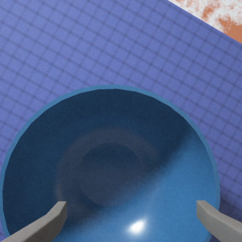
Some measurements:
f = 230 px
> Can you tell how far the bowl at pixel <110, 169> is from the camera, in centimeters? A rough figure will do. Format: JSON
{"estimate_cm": 22}
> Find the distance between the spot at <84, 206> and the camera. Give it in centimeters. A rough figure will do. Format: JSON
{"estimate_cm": 21}
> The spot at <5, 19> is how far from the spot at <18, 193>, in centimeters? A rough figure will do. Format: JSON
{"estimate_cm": 16}
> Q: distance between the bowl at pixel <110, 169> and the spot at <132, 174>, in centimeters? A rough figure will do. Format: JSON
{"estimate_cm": 2}
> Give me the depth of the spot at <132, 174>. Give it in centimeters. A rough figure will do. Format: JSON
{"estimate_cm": 22}
